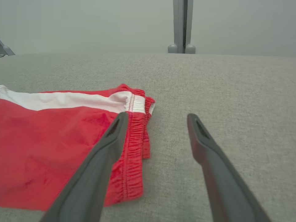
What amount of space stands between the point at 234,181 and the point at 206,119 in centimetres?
14.2

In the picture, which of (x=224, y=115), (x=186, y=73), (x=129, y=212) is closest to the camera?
(x=129, y=212)

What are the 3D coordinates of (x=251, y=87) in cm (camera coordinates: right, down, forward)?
(16.4, -3.8, 22.7)

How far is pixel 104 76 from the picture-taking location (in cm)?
29.7

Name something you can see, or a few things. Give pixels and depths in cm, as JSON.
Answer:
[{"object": "waistband", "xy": [135, 145], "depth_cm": 14.7}]

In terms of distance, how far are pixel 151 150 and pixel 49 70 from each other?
31.7 cm

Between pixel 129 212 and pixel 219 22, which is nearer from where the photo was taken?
pixel 129 212

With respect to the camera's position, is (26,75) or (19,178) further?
(26,75)

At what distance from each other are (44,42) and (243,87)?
0.949 meters

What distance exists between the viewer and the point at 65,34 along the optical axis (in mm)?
722

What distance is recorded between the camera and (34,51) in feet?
2.897

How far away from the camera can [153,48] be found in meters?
0.646

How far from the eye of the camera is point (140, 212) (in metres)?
0.142

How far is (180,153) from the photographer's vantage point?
0.560ft

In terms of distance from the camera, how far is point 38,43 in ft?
2.694

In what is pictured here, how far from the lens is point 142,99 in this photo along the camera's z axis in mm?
173

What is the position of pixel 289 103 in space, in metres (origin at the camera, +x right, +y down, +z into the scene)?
(0.200, -0.010, 0.196)
